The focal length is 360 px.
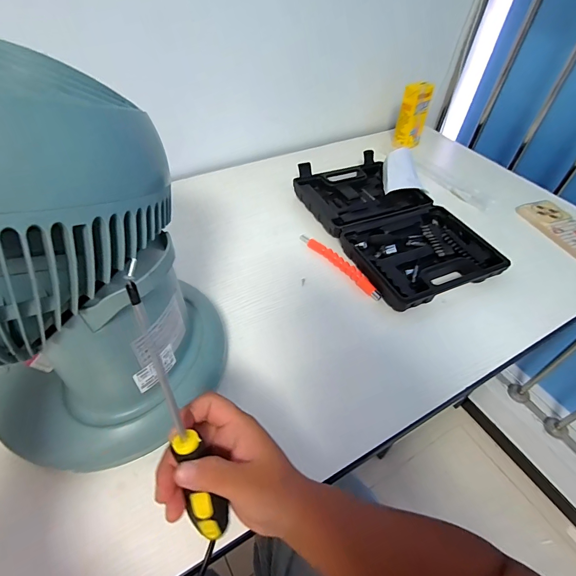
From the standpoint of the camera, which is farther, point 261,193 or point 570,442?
point 570,442

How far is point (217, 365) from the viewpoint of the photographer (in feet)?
1.312

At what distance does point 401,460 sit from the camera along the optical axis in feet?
3.665

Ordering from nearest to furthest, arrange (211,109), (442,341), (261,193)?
(442,341) < (261,193) < (211,109)

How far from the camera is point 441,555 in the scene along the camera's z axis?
0.980 ft

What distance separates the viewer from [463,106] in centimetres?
104.0

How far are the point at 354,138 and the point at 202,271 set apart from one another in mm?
652

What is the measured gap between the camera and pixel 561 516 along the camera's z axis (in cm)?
103.9

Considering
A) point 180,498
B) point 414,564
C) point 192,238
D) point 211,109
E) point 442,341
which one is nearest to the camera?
point 180,498

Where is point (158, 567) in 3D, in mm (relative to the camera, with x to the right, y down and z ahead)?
(-109, 235, 299)

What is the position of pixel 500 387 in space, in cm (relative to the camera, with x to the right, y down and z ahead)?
(68.1, 31.9, 114.3)

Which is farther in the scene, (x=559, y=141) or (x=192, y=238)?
(x=559, y=141)

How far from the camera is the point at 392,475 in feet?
3.565

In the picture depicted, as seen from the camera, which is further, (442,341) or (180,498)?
(442,341)

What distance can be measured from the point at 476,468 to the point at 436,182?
91.5cm

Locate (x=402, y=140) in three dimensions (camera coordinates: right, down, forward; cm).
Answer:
(26.8, -34.6, 83.5)

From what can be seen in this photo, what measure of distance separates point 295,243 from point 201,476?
0.414 meters

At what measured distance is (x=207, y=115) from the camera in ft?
3.362

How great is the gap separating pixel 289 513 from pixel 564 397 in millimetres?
1176

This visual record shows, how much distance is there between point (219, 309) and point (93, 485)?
236 mm

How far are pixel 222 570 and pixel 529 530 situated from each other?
0.953 meters

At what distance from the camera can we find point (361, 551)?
0.926ft

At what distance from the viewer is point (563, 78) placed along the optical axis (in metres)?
0.763
